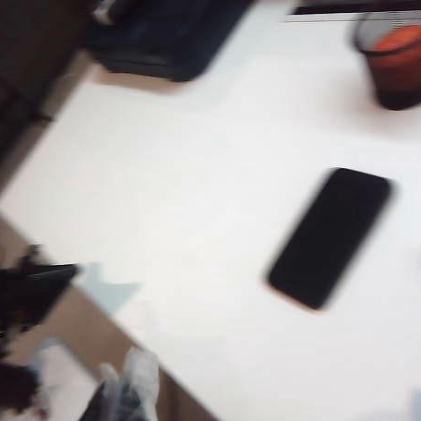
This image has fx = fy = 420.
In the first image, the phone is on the right.
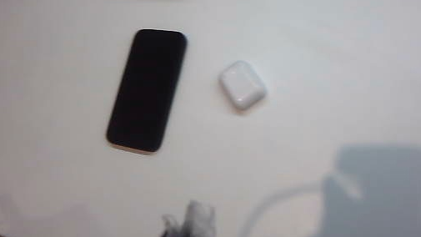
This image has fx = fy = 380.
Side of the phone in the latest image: left.
